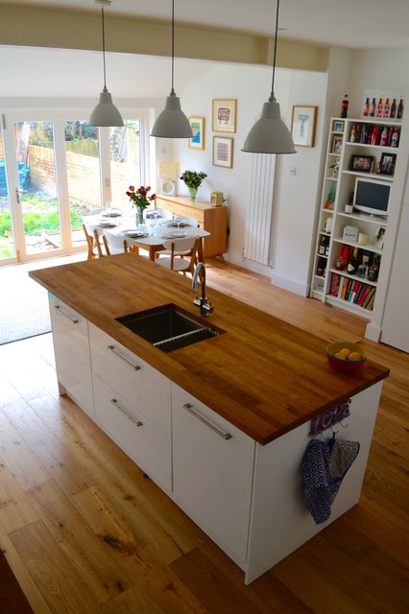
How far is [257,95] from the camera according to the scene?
6023mm

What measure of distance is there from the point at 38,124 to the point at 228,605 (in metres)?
5.96

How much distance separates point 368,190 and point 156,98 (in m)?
3.52

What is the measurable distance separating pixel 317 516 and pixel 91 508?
124 centimetres

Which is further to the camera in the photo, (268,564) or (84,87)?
(84,87)

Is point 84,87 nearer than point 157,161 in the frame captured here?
Yes

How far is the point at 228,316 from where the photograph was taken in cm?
303

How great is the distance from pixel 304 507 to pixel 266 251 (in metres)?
4.30

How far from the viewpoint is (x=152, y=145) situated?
24.4 feet

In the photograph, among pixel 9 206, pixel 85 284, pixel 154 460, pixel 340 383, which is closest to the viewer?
pixel 340 383

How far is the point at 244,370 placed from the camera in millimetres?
2430

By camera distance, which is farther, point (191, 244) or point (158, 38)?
point (191, 244)

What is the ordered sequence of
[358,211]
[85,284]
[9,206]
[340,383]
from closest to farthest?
[340,383]
[85,284]
[358,211]
[9,206]

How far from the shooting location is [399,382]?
4.20m

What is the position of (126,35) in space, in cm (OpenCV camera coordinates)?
(-60, -207, 392)

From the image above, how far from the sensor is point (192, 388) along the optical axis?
2264 millimetres

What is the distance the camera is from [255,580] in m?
2.43

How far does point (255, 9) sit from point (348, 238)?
2732 mm

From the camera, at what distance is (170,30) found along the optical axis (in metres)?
4.11

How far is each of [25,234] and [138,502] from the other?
15.9 ft

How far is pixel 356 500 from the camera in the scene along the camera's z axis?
2906mm

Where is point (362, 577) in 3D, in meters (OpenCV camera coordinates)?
(0.76, 1.30, 2.48)

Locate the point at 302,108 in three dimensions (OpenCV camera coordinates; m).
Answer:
(1.04, -2.09, 5.42)
